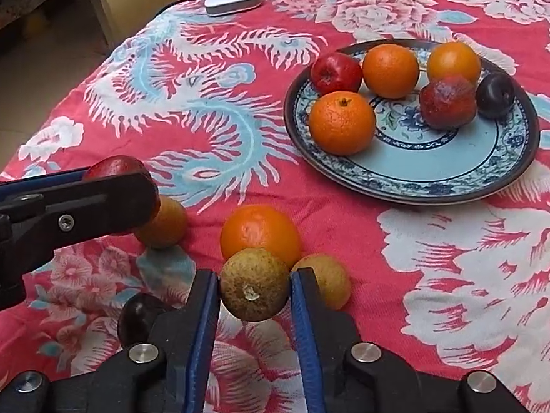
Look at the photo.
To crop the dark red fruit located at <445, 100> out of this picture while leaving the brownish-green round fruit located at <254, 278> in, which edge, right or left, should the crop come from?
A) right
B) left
A) right
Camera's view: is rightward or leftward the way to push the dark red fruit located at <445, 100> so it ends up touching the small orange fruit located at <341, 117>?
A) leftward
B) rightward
A) leftward
